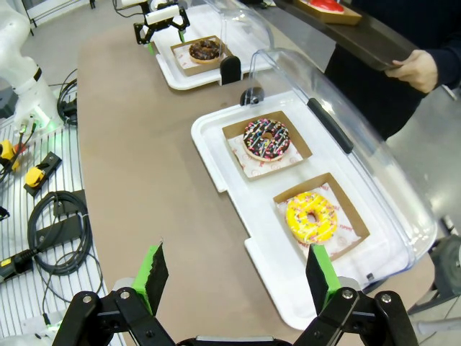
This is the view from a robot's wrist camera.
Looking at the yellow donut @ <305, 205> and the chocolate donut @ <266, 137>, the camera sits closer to the yellow donut.
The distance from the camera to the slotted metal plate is 48.4 cm.
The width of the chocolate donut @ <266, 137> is 9.0 cm.
